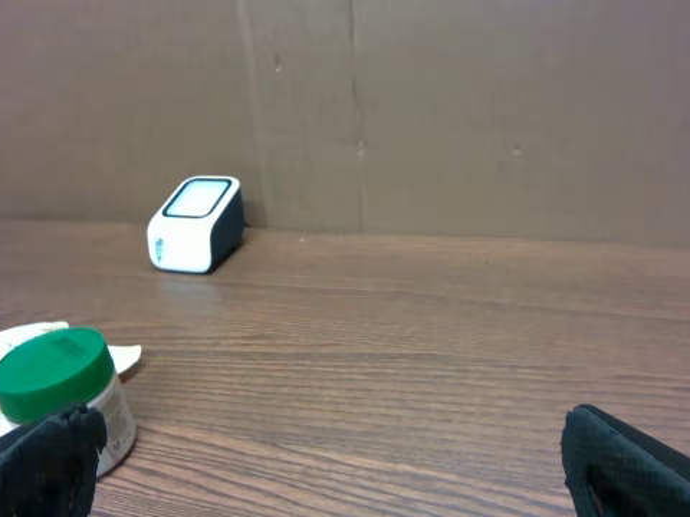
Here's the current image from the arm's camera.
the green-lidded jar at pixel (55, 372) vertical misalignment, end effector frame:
down 4.3 inches
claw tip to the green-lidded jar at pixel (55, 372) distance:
10.0 inches
